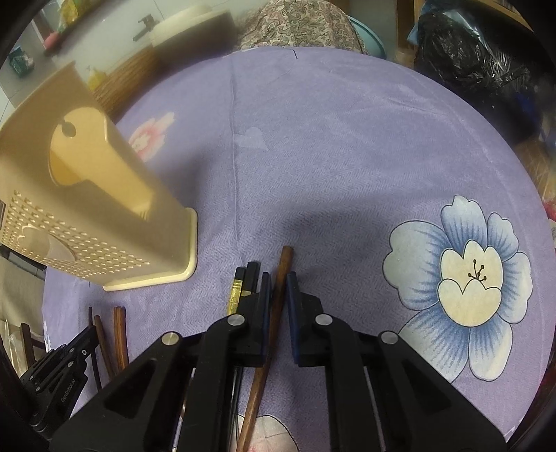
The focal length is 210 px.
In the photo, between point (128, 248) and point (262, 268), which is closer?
point (128, 248)

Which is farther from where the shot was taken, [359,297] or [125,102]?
[125,102]

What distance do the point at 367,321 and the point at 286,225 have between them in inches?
3.20

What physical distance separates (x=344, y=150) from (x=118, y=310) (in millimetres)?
245

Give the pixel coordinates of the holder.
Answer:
[87, 208]

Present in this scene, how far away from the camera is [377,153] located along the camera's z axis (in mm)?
152

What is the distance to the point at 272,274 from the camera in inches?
5.23

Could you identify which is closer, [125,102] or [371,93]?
[371,93]

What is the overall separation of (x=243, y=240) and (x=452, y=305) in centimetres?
14.9

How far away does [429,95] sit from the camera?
16.9cm

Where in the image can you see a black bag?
[468, 52]

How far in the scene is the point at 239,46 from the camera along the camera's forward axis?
45.5 centimetres

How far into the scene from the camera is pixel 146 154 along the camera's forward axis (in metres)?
0.25

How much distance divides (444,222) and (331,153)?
10.3cm

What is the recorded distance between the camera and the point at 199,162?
0.20 metres

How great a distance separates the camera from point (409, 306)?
0.10 meters

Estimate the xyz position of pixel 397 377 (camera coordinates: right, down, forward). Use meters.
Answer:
(0.036, 0.046, 0.044)

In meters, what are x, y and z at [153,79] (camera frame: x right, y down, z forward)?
(-0.416, -0.486, 0.497)

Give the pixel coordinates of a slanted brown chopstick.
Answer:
(283,267)

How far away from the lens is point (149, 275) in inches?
5.53
